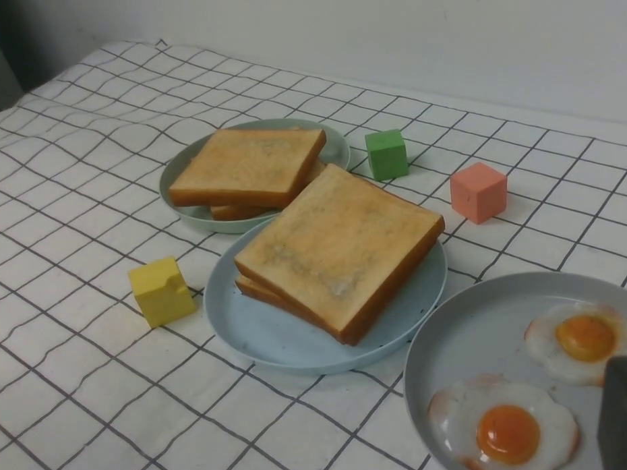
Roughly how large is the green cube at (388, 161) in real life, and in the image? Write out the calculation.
Real span ≈ 4.6 cm
Endpoints: (383, 132), (391, 178)
Span in the image = √((391 − 383)² + (178 − 132)²) = 47 px
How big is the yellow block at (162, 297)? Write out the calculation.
Real span ≈ 4.8 cm
Endpoints: (149, 263), (172, 320)
Span in the image = √((172 − 149)² + (320 − 263)²) = 61 px
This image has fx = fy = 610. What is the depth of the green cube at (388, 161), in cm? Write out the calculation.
Depth = focal length × real span ÷ span in the image = 610 × 4.6 ÷ 47 = 59.7 cm
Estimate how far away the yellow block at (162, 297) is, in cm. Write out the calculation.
Depth = focal length × real span ÷ span in the image = 610 × 4.8 ÷ 61 = 48.0 cm
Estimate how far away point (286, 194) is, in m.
0.538
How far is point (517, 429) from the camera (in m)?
0.359
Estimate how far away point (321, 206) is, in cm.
47.9
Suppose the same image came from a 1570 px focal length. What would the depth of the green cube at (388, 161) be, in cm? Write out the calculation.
Depth = focal length × real span ÷ span in the image = 1570 × 4.6 ÷ 47 = 153.7 cm
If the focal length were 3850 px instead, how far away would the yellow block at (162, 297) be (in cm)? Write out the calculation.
Depth = focal length × real span ÷ span in the image = 3850 × 4.8 ÷ 61 = 303.0 cm
